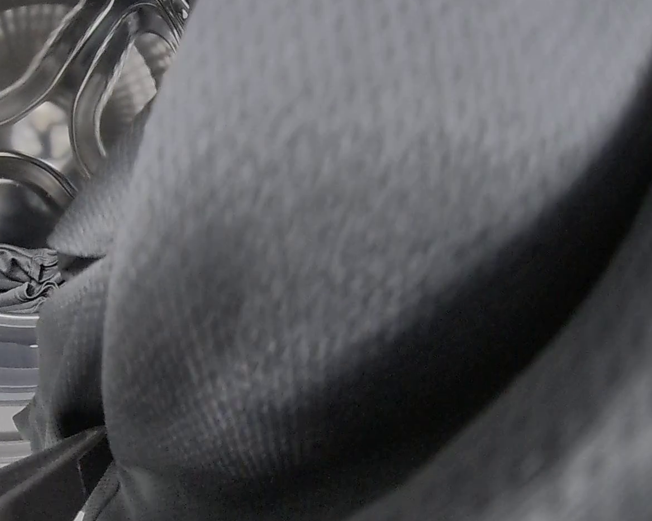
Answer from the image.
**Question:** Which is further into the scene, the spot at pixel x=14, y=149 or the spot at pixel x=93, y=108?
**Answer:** spot at pixel x=93, y=108

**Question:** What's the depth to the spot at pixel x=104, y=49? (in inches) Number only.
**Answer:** 10.4

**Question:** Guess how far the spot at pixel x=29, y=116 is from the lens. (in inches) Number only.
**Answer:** 8.5

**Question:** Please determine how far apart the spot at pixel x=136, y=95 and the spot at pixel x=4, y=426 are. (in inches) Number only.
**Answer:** 17.5

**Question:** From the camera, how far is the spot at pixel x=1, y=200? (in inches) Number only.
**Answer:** 8.9

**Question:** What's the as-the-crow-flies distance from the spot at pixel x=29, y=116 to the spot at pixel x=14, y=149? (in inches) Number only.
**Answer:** 1.9

